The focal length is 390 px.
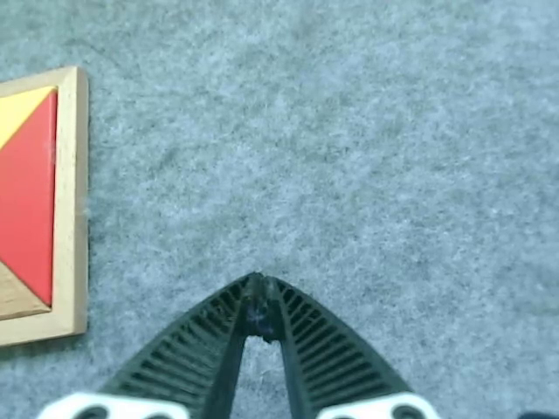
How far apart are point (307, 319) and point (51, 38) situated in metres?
0.196

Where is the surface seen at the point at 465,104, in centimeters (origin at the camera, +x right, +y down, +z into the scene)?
(6.8, -4.1, 15.4)

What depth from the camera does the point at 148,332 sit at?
0.150 meters

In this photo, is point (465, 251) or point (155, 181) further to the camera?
point (155, 181)

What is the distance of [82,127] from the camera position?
17.5 cm

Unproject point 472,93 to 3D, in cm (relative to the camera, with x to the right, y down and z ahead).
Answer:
(7.2, -4.5, 15.4)

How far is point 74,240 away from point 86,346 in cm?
4.1

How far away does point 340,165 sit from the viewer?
0.156 m

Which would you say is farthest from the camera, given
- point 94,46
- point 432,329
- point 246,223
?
point 94,46

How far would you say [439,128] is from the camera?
0.153 metres

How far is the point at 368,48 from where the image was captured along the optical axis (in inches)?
6.61

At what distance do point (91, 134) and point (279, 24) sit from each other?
0.325 feet

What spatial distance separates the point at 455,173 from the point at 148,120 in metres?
0.130

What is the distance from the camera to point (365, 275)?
5.63 inches

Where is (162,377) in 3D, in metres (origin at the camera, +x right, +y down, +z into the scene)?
(-0.027, 0.035, 0.083)

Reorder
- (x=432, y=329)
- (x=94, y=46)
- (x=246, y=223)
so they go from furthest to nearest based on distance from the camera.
1. (x=94, y=46)
2. (x=246, y=223)
3. (x=432, y=329)

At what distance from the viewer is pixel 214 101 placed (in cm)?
17.3

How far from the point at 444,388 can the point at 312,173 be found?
0.088 meters

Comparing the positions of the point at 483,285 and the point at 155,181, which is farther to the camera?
the point at 155,181

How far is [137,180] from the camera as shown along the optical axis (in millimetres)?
169

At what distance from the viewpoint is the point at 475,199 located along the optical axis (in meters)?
0.144
